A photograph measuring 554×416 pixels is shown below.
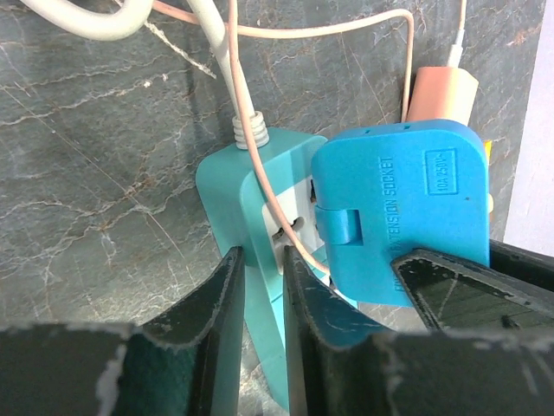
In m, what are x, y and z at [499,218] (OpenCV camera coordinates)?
(0.230, 0.011, 0.391)

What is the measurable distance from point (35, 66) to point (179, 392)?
0.11m

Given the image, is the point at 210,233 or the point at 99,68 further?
the point at 210,233

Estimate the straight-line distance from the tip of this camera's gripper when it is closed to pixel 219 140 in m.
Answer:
0.05

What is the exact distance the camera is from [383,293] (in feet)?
0.44

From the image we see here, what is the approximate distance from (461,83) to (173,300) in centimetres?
19.2

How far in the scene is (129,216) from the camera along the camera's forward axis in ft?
0.45

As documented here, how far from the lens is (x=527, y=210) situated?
420 mm

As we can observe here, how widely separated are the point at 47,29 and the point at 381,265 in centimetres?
12.9

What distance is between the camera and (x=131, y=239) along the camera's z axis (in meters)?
0.14

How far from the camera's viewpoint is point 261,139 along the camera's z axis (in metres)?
0.14

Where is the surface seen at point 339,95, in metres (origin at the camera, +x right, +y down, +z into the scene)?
(0.032, -0.057, 0.192)

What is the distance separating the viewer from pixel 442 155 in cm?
11.0

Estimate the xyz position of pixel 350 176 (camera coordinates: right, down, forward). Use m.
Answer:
(0.024, -0.010, 0.124)

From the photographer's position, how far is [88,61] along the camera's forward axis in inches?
4.53

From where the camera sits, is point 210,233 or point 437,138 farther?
point 210,233

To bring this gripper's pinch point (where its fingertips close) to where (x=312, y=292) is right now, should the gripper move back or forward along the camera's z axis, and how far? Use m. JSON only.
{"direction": "back", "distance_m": 0.052}

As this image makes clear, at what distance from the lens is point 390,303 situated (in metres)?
0.14

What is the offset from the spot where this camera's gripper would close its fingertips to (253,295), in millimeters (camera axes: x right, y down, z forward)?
(-4, 18, 9)

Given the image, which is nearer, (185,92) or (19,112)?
(19,112)

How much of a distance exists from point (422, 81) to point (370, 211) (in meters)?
0.13

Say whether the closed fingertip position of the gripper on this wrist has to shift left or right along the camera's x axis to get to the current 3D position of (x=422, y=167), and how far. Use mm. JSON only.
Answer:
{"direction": "right", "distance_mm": 50}

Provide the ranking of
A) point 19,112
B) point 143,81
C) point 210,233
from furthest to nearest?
point 210,233, point 143,81, point 19,112

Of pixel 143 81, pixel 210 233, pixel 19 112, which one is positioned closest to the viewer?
pixel 19 112

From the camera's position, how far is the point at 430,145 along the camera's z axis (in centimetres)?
11.0

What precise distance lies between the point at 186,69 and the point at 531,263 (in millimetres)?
138

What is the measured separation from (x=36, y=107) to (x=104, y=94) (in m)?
0.02
